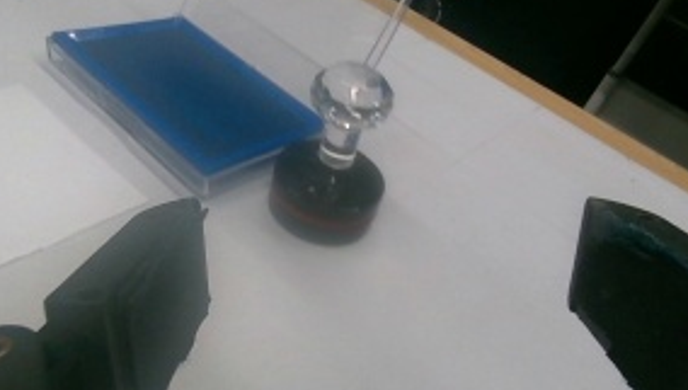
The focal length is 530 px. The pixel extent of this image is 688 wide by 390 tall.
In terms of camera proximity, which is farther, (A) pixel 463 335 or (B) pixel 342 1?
(B) pixel 342 1

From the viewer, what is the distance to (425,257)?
0.256 metres

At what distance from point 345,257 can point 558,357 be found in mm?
105

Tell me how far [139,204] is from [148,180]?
17mm

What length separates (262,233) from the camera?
0.237m

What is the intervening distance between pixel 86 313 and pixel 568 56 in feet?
6.194

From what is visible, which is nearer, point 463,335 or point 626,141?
point 463,335

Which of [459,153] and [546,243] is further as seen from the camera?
[459,153]

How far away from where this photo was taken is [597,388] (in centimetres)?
22.4

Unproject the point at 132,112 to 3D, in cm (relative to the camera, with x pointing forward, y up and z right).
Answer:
(26.0, 4.0, -10.3)

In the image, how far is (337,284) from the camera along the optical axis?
8.95 inches

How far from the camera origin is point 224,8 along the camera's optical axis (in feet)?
1.082

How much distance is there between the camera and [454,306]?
0.237 meters

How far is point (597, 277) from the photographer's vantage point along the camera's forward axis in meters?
0.090

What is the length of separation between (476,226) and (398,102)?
12.2cm

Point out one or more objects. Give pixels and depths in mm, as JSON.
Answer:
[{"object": "stamp", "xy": [333, 173], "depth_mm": 235}]

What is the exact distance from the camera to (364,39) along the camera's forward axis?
289 millimetres

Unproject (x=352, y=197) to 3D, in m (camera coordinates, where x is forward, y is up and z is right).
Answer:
(0.234, -0.001, 0.004)
